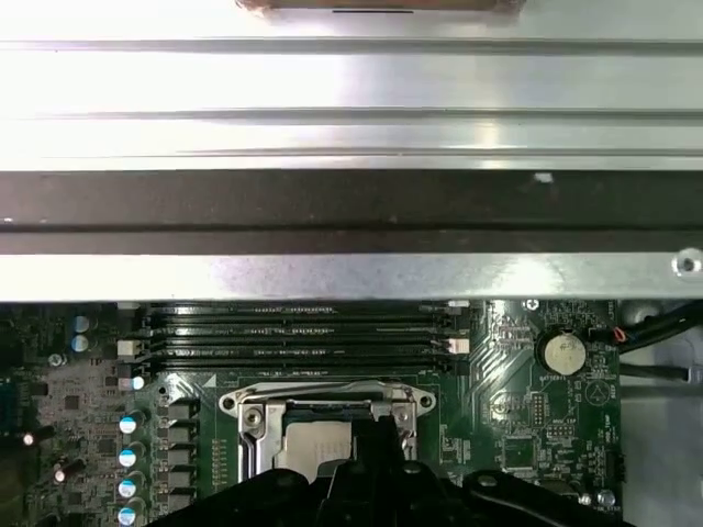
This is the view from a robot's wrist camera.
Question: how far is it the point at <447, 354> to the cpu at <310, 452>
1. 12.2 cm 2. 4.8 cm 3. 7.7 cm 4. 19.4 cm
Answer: 3. 7.7 cm

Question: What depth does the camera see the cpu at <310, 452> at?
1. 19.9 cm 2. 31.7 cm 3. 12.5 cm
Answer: 1. 19.9 cm

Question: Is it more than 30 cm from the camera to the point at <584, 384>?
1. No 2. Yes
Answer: 1. No

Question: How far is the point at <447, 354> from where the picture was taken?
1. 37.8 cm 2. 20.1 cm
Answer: 2. 20.1 cm

